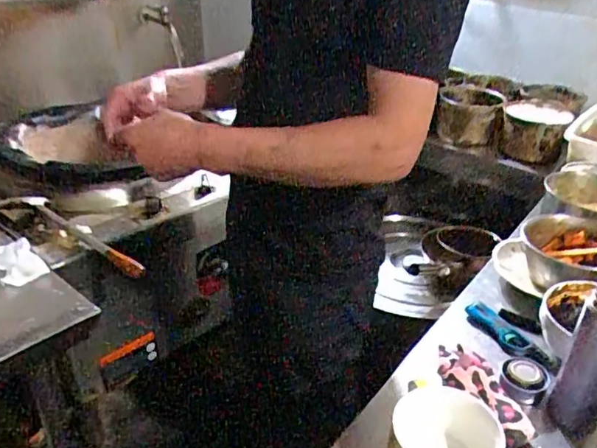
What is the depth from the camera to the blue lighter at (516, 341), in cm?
93.3
